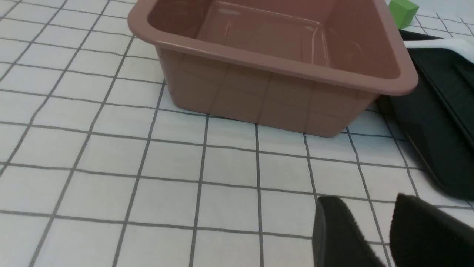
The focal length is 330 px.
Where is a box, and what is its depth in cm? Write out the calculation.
Position in the image: (266, 96)
Edge pixels: (162, 68), (414, 68)
Span in pixels = 414 - 162 = 252 px
True span: about 20.4 cm
Distance = focal length * true span / span in pixels = 330 * 20.4 / 252 = 26.7 cm
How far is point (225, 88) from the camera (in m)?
0.281
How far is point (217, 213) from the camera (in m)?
0.250
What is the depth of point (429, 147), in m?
0.320
